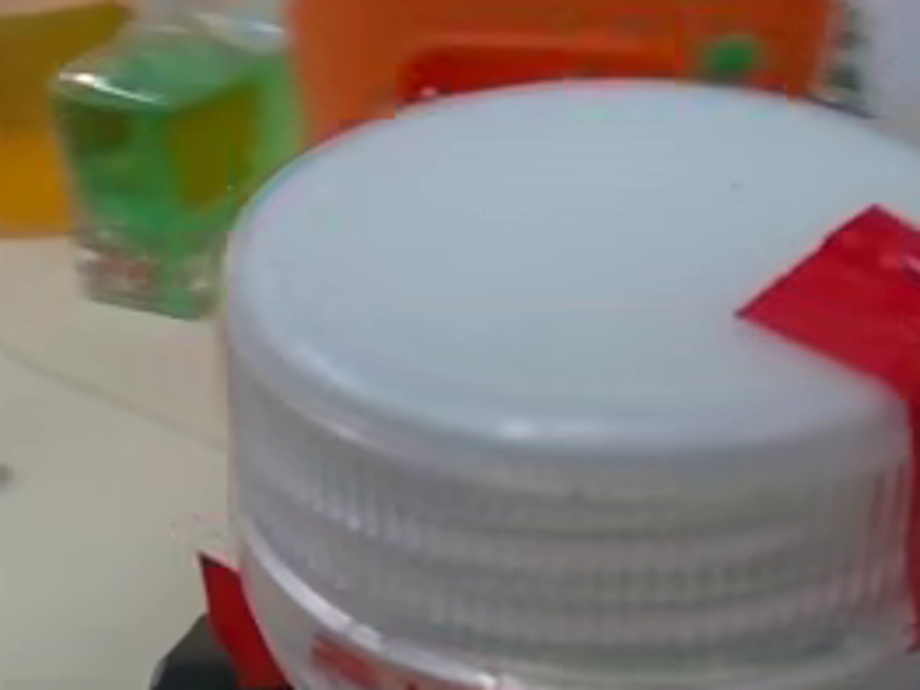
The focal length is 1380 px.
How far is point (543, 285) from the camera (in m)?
0.062
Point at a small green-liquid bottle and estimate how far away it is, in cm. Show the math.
Pixel: (166, 117)
Edges: (90, 291), (214, 9)
Apparent size = √((214 - 90)² + (291 - 9)²) = 308 px
Physical size ≈ 11.3 cm
Depth = focal length × physical size / apparent size = 1380 × 11.3 / 308 = 50.6 cm
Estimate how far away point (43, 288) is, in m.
0.539
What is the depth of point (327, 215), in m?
0.068
